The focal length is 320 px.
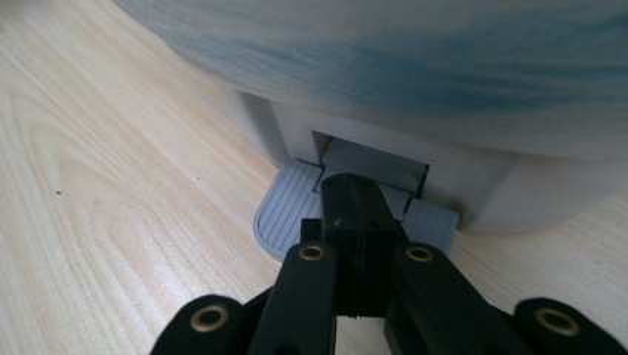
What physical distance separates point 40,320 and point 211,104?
11.6 centimetres

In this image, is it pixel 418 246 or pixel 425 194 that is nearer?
pixel 418 246

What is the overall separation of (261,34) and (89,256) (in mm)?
130

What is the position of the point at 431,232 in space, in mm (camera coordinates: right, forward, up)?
(33, 89, -15)

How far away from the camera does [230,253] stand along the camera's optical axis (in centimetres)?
12.4

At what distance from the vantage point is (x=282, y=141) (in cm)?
10.9

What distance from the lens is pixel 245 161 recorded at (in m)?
0.147

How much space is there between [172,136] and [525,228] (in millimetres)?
156

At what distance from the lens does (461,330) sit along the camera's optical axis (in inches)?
1.95

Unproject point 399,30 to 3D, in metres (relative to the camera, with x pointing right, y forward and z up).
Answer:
(0.011, 0.040, 0.018)

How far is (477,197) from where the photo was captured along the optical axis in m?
0.090

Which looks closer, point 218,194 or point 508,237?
point 508,237

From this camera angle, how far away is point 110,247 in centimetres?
13.3

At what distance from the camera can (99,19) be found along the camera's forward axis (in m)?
0.235

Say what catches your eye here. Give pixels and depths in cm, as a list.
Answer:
- grey foot pedal [286,212]: 9.8 cm

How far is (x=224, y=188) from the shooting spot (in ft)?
0.462

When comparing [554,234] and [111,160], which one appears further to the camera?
[111,160]
